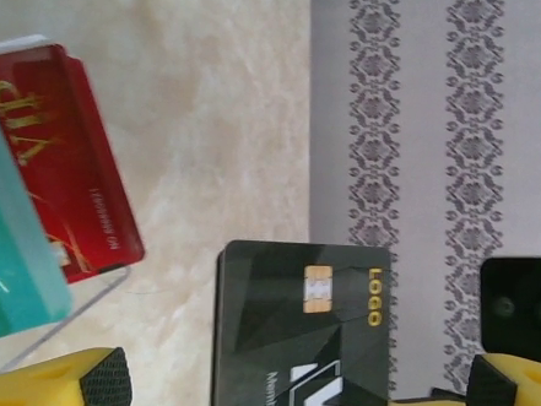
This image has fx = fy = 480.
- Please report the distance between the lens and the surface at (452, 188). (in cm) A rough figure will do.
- 64 cm
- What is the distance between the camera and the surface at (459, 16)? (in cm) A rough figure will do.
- 63 cm
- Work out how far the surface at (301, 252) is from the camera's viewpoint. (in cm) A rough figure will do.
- 11 cm
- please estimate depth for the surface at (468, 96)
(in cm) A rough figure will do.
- 63 cm
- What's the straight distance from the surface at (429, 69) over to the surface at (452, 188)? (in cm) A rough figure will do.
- 17 cm
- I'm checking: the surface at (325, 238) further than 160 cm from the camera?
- no
